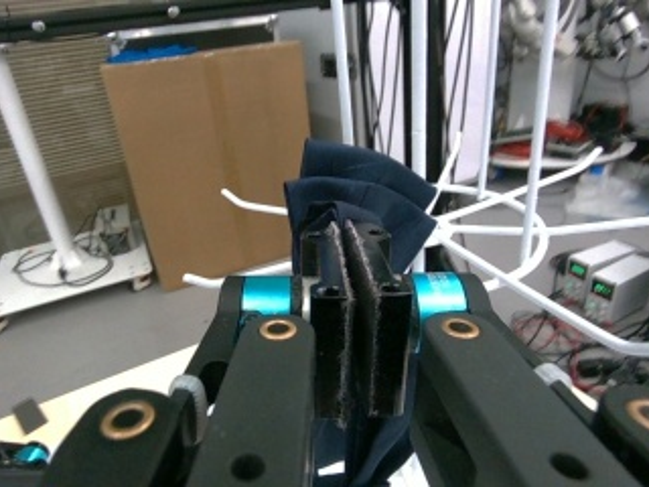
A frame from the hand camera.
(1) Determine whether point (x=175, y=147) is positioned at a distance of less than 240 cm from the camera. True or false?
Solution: true
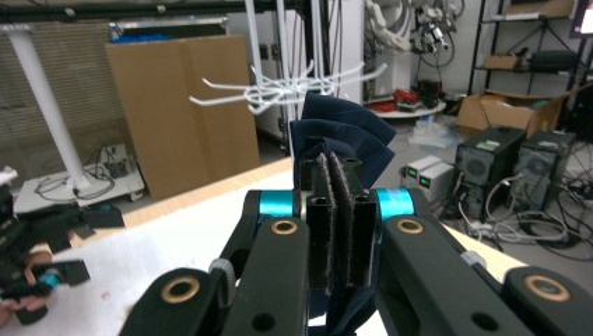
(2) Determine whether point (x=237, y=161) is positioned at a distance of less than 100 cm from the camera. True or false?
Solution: false
